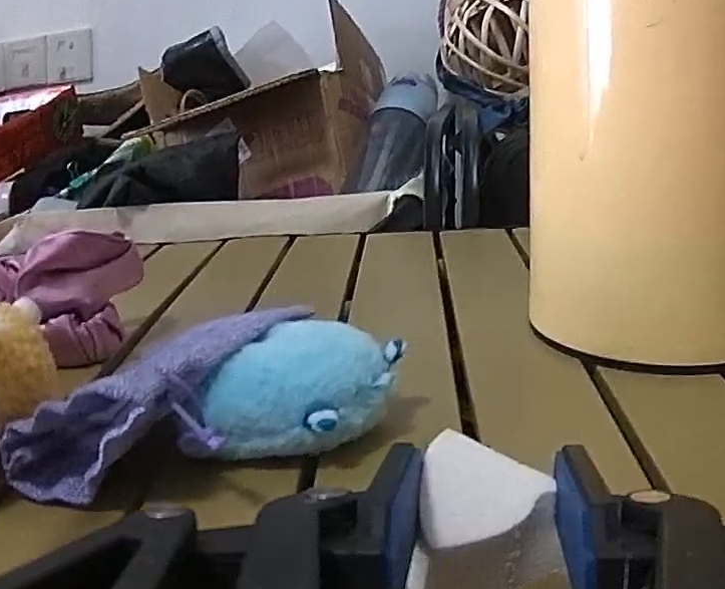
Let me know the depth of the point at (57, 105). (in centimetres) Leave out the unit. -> 91.7
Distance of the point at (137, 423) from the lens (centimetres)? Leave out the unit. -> 22.9
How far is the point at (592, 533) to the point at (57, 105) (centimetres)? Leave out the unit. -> 97.5
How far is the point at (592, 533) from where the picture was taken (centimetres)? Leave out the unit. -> 9.5
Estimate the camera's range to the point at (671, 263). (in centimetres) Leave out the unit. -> 30.2
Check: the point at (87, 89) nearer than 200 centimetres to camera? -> yes
